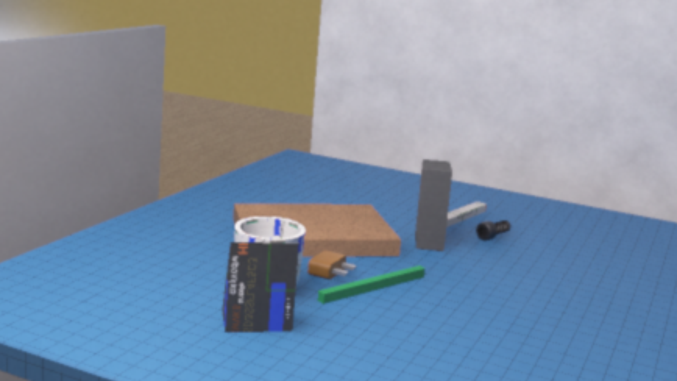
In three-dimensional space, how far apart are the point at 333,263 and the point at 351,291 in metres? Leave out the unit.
0.052
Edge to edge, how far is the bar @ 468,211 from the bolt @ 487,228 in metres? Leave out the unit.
0.048
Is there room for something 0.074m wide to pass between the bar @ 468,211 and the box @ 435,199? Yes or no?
No.
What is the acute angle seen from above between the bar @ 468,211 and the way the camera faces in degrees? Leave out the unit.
36
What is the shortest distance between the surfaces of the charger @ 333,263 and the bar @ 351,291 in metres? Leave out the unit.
0.024
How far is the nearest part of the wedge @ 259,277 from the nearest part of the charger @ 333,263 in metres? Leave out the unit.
0.095
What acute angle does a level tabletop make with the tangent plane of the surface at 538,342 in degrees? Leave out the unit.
0
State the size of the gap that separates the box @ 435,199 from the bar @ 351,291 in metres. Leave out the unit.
0.086
